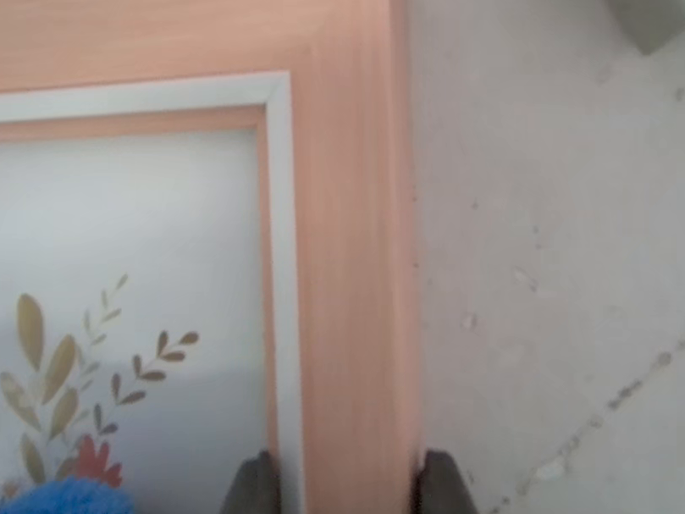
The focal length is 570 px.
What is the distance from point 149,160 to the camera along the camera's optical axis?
0.385 feet

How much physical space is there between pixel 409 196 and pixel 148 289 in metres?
0.06

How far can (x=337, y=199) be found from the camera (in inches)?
3.98

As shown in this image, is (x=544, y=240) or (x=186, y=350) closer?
(x=544, y=240)

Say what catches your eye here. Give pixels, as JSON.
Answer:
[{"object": "glass", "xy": [65, 215]}]

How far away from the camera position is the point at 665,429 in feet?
0.32

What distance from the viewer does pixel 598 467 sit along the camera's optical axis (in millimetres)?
101

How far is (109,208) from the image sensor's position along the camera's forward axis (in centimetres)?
11.9

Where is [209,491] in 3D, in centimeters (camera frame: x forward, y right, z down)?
(12.4, -2.7, 4.4)

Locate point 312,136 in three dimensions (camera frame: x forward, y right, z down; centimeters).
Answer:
(10.0, -0.5, -2.0)

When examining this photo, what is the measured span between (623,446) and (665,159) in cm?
4.5

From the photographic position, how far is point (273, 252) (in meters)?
0.10

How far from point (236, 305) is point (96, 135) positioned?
44mm

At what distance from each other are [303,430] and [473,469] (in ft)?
0.10

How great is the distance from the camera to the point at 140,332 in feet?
0.39

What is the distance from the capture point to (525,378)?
10.2 centimetres
